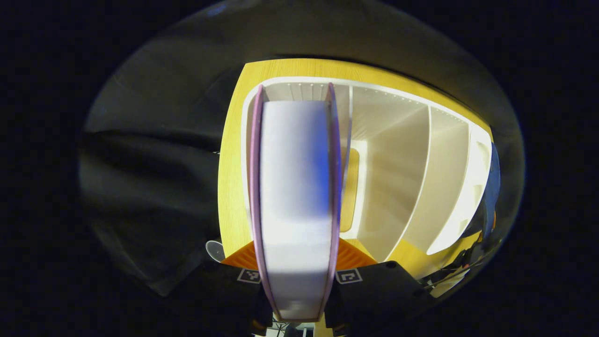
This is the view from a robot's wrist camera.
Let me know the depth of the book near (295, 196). Roughly 6.7 centimeters.
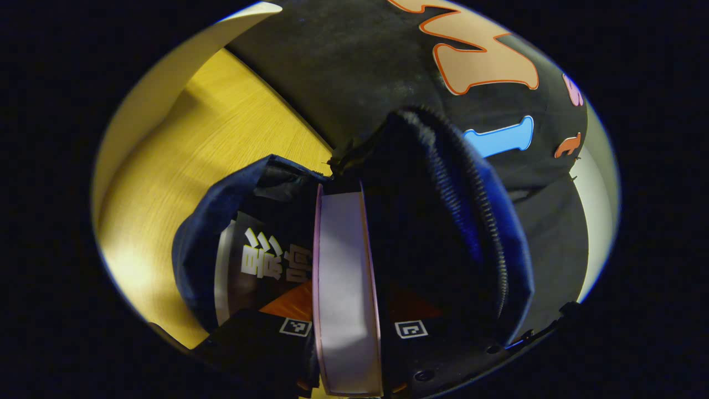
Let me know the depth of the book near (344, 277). Roughly 7.7 centimeters.
